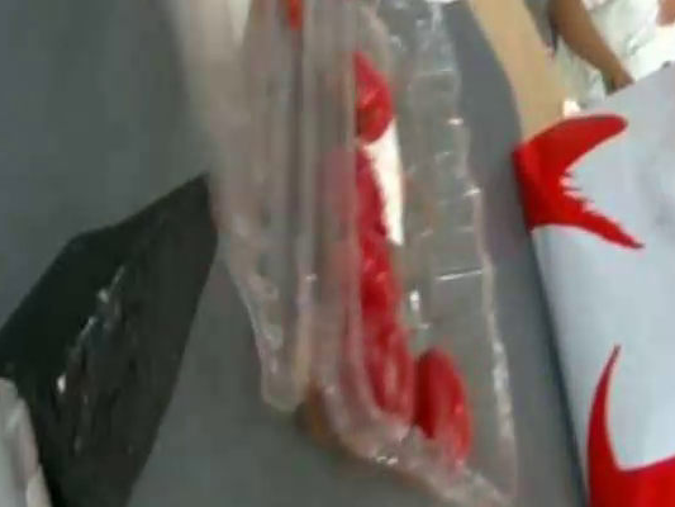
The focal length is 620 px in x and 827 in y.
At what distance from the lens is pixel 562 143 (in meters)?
0.432

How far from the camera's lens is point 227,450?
0.485 feet

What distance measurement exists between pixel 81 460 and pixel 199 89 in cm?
10.7

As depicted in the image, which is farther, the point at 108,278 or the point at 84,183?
the point at 84,183

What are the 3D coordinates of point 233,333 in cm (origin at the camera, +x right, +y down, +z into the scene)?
(-2.5, 1.5, 16.0)

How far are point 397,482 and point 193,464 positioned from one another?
0.082 m

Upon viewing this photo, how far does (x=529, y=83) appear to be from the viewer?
62.5 centimetres

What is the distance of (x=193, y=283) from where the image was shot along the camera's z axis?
11.8 cm

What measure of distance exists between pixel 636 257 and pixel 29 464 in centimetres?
34.4

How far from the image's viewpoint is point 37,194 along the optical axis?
0.128 meters

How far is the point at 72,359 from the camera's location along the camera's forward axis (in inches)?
3.26

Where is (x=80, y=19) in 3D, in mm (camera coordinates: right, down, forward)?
(-60, -41, 149)

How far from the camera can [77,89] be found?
0.469 feet

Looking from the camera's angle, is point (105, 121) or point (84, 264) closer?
point (84, 264)

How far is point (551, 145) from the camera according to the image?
1.449 feet

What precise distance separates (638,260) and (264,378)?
27.0 cm

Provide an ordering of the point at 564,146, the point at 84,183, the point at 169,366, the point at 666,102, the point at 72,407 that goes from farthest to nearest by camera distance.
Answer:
the point at 564,146 → the point at 666,102 → the point at 84,183 → the point at 169,366 → the point at 72,407

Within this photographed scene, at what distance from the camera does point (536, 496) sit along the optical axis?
0.942ft

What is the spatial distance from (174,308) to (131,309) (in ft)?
0.048

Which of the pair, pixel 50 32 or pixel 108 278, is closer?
pixel 108 278

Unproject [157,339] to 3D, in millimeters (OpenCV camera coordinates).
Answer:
(-29, 10, 106)

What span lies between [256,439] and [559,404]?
0.846 feet

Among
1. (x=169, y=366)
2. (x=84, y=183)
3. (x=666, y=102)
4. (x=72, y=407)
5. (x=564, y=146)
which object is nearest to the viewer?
(x=72, y=407)
